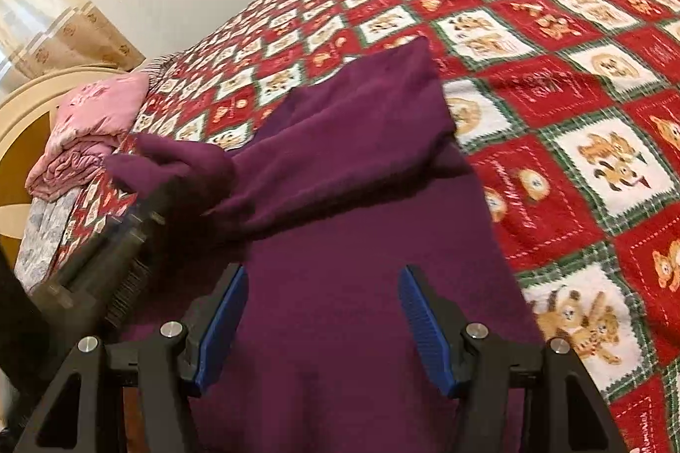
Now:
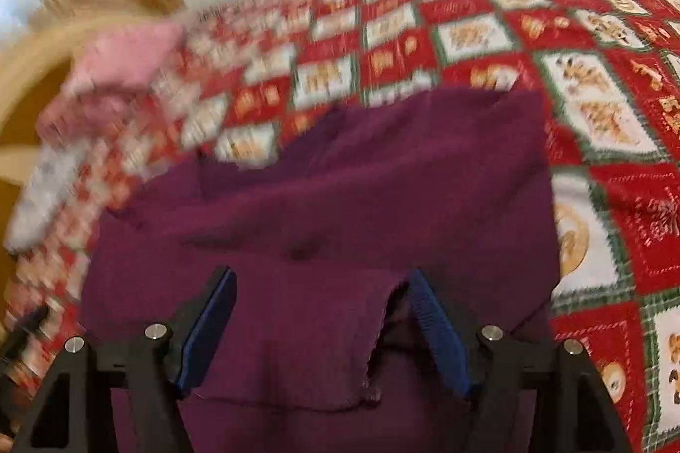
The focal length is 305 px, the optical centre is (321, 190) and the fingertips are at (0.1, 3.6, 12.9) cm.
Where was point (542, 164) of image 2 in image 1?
[432, 76]
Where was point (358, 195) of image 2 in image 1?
[314, 129]
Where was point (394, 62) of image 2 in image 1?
[330, 56]
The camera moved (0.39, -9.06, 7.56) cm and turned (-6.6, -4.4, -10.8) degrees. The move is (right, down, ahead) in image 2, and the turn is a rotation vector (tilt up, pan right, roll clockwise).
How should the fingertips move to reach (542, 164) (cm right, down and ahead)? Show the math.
Match in image 1: (432, 76)
Lens distortion: too large to triangulate
Depth: about 14.5 cm
Right of the camera: about 13.1 cm
Down from the camera: about -1.6 cm
From the fingertips = (right, down, depth) - fingertips = (13.1, -1.6, 14.5) - (0.1, 3.6, 12.9) = (13.0, -5.2, 1.6) cm
Between the fingers? no
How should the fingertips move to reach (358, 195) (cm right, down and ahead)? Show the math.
Match in image 1: (314, 129)
Lens distortion: small
With the camera's turn undone = (314, 129) rotated by (6.6, 4.4, 10.8) degrees = (353, 93)
Disparity in y = 93 - 195 = -102 px
Pixels from centre = 93 - 190 = -97 px
Depth = (focal length * move down - pixels from centre * move ahead) / disparity = (305 * (-9.06) - (-97) * 7.56) / (-102) = (-2763.3 - (-733.32)) / (-102) = -2029.98 / (-102) = 19.9 cm
Right of the camera = (x - centre x) * depth / focal length = (358 - 321) * 19.9 / 305 = 2.4 cm
Down from the camera = (y - centre y) * depth / focal length = (195 - 190) * 19.9 / 305 = 0.3 cm
From the fingertips = (right, down, depth) - fingertips = (2.4, 0.3, 19.9) - (0.1, 3.6, 12.9) = (2.3, -3.3, 7.0) cm
Between the fingers? no
